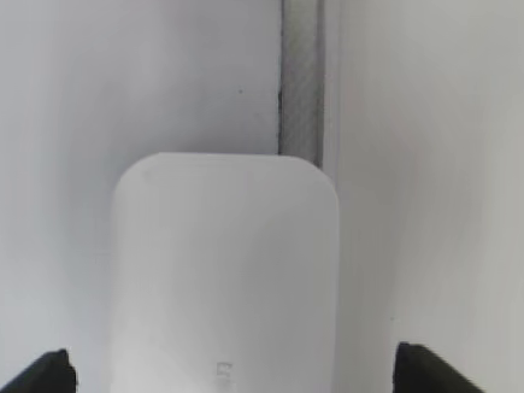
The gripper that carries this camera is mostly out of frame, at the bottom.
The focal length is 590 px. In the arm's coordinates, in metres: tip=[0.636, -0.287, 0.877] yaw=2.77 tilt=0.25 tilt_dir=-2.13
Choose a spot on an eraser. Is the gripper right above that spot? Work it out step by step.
Eraser: pixel (225, 312)
Where the gripper would land: (222, 328)
Gap right in the image ≈ 0.001 m
Gap up in the image ≈ 0.005 m
Image right, in the arm's axes = (cos(yaw), sin(yaw)) = (cos(2.77), sin(2.77)) = (-0.932, 0.363)
Image up, in the arm's axes = (-sin(yaw), cos(yaw)) = (-0.363, -0.932)
Move = gap right × image right + gap up × image up = 0.001 × (-0.932, 0.363) + 0.005 × (-0.363, -0.932) = (-0.003, -0.004) m
Goal = tip + move = (0.636, -0.287) + (-0.003, -0.004) = (0.633, -0.291) m
Distance to move = √((-0.003)² + (-0.004)²) = 0.005 m
Lined up (within 0.02 m)? 0.005 < 0.02, so yes
